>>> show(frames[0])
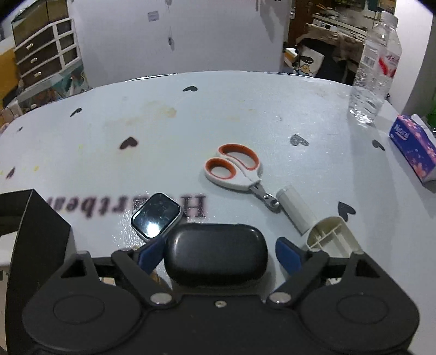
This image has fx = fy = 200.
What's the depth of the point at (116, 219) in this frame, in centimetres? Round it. 19
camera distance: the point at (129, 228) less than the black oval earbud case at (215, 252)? No
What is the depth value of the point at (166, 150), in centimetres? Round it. 25
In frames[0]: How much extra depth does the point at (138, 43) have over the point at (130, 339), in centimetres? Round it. 76
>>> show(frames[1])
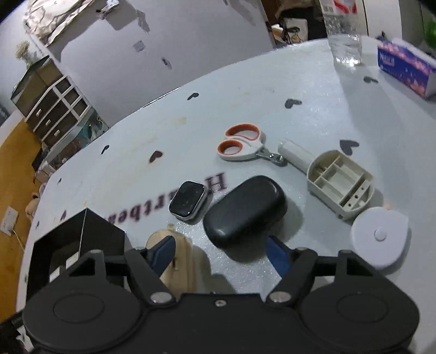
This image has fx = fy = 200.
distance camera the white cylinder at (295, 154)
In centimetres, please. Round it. 19
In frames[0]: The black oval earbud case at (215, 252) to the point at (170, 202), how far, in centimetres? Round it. 8
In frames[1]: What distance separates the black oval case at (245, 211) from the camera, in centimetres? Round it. 15
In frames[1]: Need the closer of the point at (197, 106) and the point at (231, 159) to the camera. point at (231, 159)
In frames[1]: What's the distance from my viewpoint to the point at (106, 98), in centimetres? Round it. 101
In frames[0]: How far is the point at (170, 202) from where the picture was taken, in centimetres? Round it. 18
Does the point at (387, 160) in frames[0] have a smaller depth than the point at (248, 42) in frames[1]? Yes
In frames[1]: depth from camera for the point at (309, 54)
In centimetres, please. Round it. 35
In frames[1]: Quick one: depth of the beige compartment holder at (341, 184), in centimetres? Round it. 16
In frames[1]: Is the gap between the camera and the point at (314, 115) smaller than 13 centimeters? No
